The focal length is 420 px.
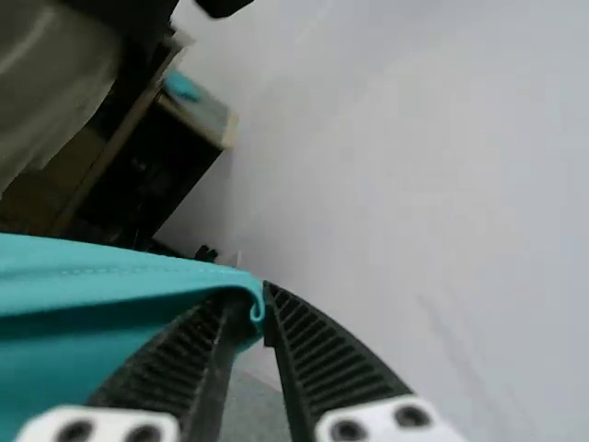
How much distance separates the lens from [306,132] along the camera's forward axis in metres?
1.090

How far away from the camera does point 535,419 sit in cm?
39.5

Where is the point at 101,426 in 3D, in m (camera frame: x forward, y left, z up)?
(0.071, 0.032, -0.036)

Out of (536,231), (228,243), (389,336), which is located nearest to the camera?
(536,231)

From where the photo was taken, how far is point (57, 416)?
72mm

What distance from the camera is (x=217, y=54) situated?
1479 mm

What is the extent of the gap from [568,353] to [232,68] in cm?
135.3

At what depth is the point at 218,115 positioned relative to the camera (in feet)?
4.984

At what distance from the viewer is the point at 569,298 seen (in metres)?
0.420

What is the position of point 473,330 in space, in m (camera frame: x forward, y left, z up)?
(0.488, -0.214, -0.134)

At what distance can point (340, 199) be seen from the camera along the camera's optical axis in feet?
2.761

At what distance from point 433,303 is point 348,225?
26.4 cm

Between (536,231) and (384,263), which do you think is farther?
(384,263)

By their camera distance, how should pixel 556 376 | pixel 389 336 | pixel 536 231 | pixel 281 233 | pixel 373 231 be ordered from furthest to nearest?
1. pixel 281 233
2. pixel 373 231
3. pixel 389 336
4. pixel 536 231
5. pixel 556 376

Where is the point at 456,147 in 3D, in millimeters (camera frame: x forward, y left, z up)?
(644, -258, 103)

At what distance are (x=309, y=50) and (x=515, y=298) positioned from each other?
3.474ft

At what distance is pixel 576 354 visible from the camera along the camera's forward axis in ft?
1.289

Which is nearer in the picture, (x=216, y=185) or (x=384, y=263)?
(x=384, y=263)

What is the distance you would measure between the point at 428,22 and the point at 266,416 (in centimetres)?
79.1

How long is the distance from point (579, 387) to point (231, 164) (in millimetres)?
1180

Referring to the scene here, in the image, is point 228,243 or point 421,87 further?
point 228,243

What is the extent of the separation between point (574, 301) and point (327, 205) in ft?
1.671

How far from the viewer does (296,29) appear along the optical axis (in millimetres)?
1397
